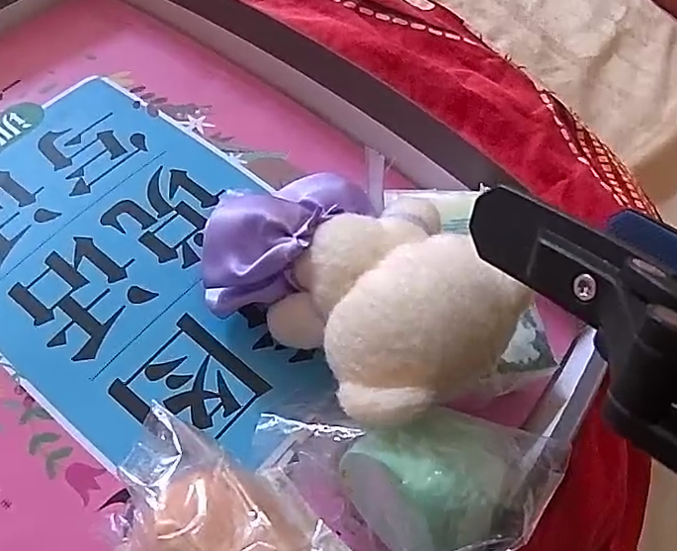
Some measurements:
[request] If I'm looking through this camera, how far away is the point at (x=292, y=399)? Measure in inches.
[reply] Close to 7.4 in.
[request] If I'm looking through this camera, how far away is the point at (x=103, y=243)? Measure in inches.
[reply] Close to 7.9 in.
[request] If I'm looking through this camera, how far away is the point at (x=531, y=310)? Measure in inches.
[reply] Close to 7.9 in.
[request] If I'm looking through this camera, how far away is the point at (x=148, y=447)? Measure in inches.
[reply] Close to 6.6 in.
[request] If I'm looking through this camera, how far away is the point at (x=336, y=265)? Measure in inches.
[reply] Close to 6.5 in.
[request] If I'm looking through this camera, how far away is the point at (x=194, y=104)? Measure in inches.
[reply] Close to 9.7 in.
